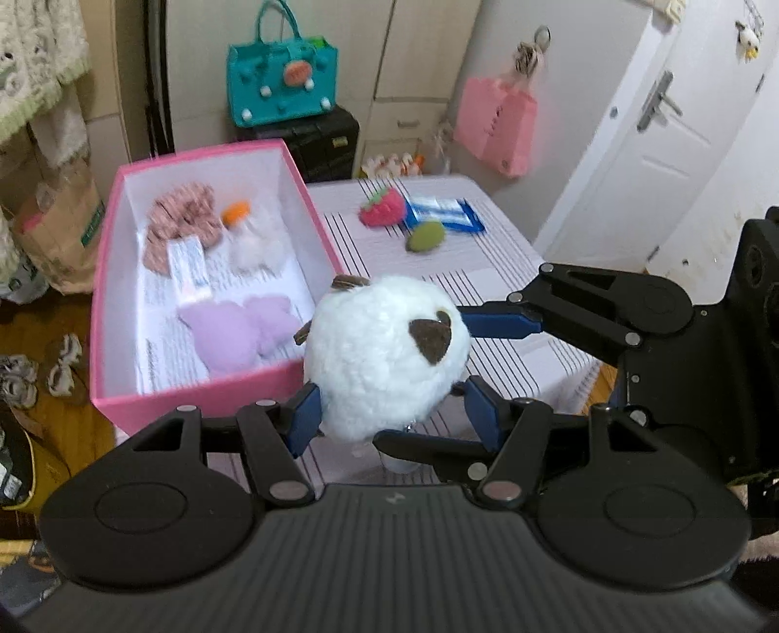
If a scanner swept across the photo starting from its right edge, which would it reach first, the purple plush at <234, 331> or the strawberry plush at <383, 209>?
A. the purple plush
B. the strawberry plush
B.
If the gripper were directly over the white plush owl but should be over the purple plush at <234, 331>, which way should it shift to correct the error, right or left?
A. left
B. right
A.
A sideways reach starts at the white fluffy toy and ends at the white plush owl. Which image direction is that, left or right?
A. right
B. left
A.
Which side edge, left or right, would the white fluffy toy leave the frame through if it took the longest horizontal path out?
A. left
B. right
B.
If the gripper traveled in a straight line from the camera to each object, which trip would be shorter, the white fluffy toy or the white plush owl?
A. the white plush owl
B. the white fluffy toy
A.
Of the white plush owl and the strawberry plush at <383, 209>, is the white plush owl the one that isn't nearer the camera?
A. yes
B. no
B.
